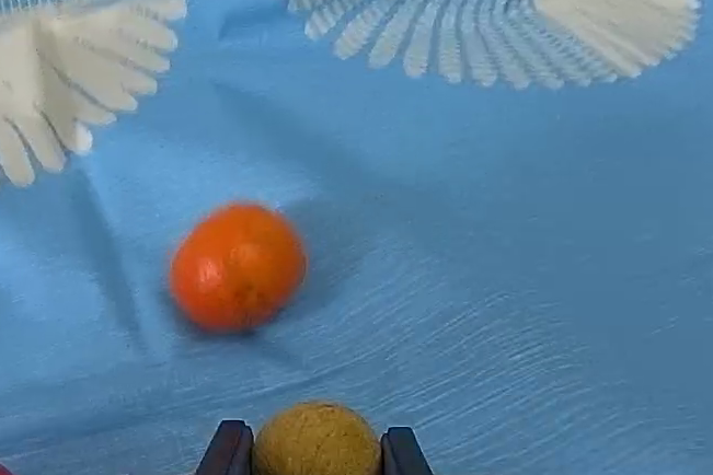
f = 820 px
Which is nearer to us in this shot, the blue cloth or the longan?

The longan

Quick one: is the small orange under 60 millimetres wide? Write 1 for yes and 0 for no.

1

Depth reading at the small orange? Write numbers in words.

Two hundred sixteen millimetres

